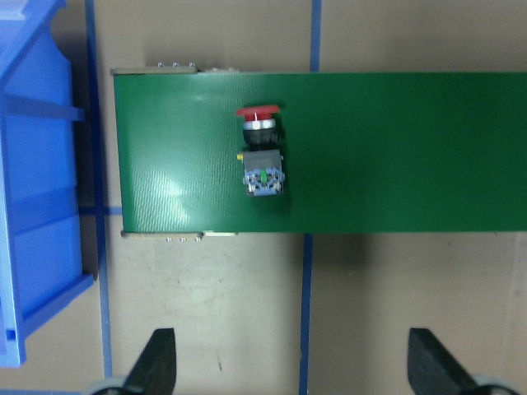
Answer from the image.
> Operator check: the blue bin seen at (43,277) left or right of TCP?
Left
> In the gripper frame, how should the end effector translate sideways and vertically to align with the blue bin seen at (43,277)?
0.228 meters left; 0.041 meters down
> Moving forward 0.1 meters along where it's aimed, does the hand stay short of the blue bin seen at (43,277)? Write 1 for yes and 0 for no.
1
